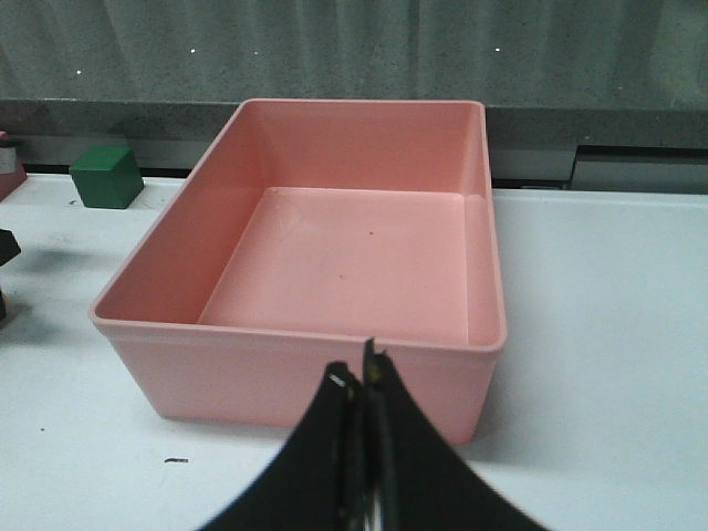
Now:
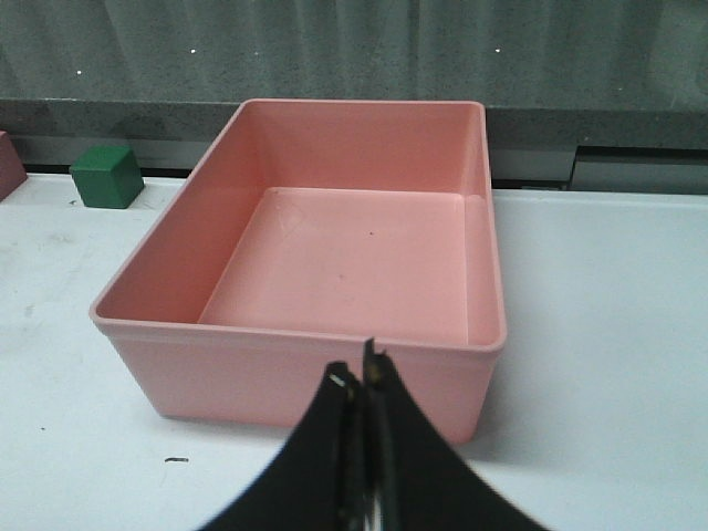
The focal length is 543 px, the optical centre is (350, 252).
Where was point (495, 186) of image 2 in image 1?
[495, 185]
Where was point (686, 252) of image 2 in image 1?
[687, 252]
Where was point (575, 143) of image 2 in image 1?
[576, 142]
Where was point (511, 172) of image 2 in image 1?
[511, 171]
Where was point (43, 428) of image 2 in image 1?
[43, 429]
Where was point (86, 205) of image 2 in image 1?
[86, 205]
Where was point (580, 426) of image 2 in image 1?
[580, 426]
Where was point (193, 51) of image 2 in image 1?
[192, 51]
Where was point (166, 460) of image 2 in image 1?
[166, 461]
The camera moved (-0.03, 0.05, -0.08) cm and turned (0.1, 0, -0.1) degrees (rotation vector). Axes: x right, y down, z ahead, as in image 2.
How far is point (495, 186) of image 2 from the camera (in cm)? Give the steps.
Match in image 1: (495, 185)
Lens distortion: small
Without the rotation = (495, 185) rotated by (-0.1, 0, 0.1) degrees = (495, 186)
Parallax in x = 495 - 495 = 0 px, too small to triangulate
Estimated depth ≈ 60.5 cm
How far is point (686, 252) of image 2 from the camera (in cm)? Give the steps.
Match in image 1: (687, 252)
Lens distortion: small
Without the rotation = (687, 252) rotated by (-0.1, 0, 0.1) degrees = (687, 254)
Parallax in y = 254 - 252 = 2 px, too small to triangulate
Estimated depth ≈ 49.2 cm
